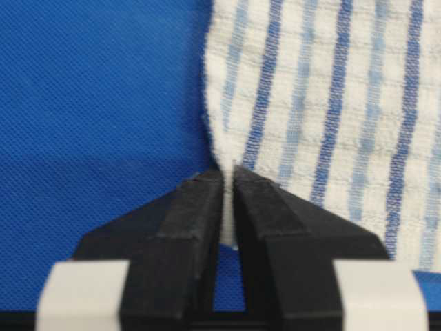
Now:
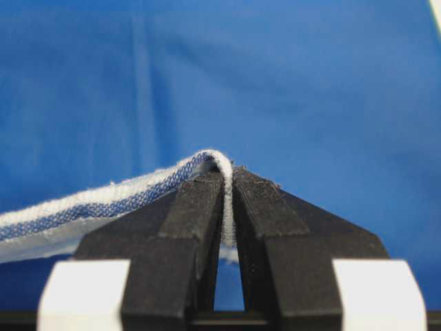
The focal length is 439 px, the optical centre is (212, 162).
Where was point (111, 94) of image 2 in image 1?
out of view
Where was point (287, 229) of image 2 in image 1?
on the gripper
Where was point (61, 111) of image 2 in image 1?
out of view
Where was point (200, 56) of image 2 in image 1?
out of view
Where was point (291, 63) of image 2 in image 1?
out of view
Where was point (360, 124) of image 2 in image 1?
out of view
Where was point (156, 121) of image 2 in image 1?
out of view
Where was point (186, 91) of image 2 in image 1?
out of view
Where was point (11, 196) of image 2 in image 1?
out of view
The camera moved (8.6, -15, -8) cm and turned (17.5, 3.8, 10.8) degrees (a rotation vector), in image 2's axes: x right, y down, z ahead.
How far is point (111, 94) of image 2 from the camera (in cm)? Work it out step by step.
Same point in image 1: out of view, so can't triangulate
Depth ≈ 32.9 cm
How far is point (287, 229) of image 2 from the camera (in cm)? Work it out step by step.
Same point in image 1: it moves with the camera, so can't triangulate
Depth ≈ 8.8 cm
